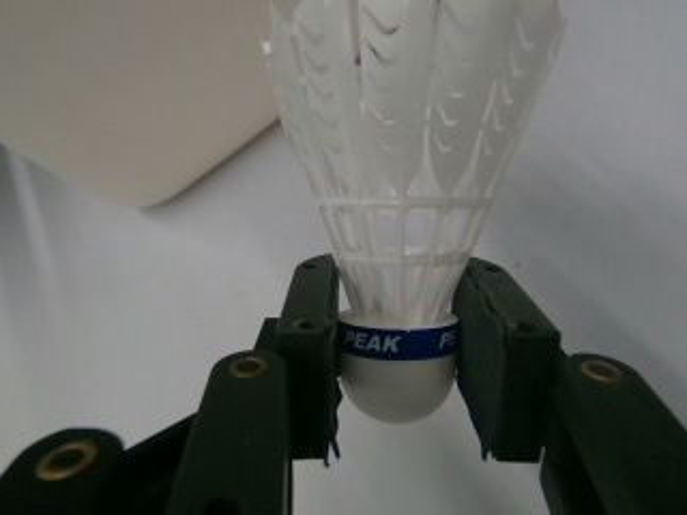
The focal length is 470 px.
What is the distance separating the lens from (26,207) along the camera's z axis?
250 mm

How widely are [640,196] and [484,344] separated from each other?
0.111 meters

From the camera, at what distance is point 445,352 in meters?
0.083

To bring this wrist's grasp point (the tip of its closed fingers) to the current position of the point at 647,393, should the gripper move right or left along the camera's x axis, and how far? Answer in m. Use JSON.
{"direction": "right", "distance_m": 0.030}

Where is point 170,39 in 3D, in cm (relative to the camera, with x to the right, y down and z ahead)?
(-5.6, -7.1, 15.1)

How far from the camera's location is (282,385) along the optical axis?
6.5 centimetres

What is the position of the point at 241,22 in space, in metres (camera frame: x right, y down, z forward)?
(-0.035, -0.080, 0.159)

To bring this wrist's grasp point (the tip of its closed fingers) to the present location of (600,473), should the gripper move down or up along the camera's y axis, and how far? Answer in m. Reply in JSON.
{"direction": "down", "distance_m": 0.018}

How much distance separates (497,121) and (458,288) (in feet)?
0.108

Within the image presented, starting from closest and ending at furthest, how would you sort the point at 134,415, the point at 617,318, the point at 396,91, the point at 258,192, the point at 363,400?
the point at 396,91 → the point at 363,400 → the point at 617,318 → the point at 134,415 → the point at 258,192

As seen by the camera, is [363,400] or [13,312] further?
[13,312]

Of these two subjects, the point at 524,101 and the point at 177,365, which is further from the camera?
the point at 177,365

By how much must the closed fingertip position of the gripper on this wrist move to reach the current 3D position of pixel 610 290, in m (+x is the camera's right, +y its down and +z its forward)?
(0.073, 0.004, 0.031)

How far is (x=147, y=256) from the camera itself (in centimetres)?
21.0

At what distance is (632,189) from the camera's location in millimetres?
153

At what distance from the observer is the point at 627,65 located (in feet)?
0.560

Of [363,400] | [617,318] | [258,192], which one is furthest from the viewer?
[258,192]

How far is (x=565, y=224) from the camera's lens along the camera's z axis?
156 mm

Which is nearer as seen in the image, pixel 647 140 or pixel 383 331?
pixel 383 331

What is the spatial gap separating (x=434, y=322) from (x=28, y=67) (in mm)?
140

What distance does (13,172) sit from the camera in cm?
26.5

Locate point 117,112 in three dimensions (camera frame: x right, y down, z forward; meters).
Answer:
(-0.078, -0.050, 0.162)

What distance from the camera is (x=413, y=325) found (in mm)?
80

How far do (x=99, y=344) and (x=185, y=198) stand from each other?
0.074 metres

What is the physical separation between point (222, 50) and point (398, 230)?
0.408 feet

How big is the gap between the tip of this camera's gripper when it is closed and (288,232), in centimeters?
8.6
